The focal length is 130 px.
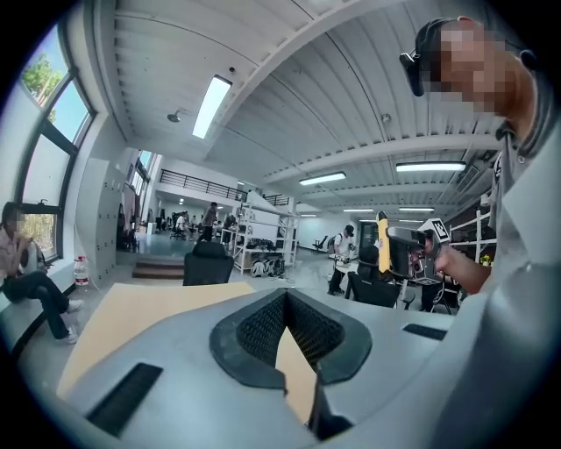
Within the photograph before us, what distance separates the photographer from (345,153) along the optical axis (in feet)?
7.046

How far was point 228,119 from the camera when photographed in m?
1.471

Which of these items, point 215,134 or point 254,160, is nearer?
point 215,134

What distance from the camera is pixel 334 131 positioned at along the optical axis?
5.704 ft

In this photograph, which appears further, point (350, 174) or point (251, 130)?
point (350, 174)

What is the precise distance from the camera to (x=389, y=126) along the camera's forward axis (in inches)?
52.34

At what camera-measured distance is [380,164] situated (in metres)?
2.269

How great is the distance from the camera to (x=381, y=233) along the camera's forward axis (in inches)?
10.62

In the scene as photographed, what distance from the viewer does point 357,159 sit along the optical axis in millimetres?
2069

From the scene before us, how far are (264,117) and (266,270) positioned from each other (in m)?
3.211

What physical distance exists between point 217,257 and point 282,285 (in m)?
1.842

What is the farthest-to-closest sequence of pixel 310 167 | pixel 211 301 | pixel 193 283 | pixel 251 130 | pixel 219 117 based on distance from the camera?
pixel 310 167
pixel 251 130
pixel 219 117
pixel 193 283
pixel 211 301

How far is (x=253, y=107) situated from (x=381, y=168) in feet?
9.013

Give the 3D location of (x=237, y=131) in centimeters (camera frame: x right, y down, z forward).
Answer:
(-82.1, -168.8, 193.2)

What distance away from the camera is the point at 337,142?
1982 mm

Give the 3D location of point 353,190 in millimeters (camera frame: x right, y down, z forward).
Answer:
(2096, -1160, 3722)

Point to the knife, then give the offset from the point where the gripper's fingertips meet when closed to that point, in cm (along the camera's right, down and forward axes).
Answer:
(382, 244), offset (21.1, -1.9, 15.0)

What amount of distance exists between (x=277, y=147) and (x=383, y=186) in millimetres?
3020
